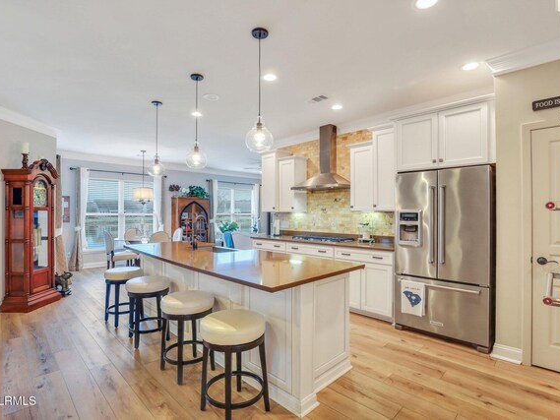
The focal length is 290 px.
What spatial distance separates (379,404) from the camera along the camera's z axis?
82.5 inches

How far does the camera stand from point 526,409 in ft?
6.79

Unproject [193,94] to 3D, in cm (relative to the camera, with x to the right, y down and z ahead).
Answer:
(-106, -141, 353)

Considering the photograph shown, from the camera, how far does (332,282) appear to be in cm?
231

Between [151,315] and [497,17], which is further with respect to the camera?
[151,315]

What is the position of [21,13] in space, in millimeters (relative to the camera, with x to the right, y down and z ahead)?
(-1854, -1409, 2038)

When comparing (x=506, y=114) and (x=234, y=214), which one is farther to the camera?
(x=234, y=214)

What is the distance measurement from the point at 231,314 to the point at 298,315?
47 centimetres

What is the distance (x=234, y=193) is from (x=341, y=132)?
5874mm

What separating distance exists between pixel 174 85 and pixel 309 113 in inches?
75.1

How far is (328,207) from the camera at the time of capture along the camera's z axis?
507cm

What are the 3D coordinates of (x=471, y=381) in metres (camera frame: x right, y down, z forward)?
(1.55, 1.39, 2.41)

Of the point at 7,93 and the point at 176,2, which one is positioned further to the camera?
the point at 7,93

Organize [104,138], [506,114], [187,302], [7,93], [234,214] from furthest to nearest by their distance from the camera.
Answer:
[234,214] → [104,138] → [7,93] → [506,114] → [187,302]

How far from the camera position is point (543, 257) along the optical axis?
8.51ft

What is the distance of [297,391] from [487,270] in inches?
86.0

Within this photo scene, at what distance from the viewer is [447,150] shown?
3.19 metres

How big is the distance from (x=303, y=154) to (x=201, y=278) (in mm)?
3380

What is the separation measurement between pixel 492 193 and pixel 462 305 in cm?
116

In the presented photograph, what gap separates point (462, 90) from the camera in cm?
355

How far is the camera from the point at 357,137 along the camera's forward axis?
4695 mm

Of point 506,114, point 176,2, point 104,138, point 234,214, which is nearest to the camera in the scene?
point 176,2

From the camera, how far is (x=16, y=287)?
4.00 m
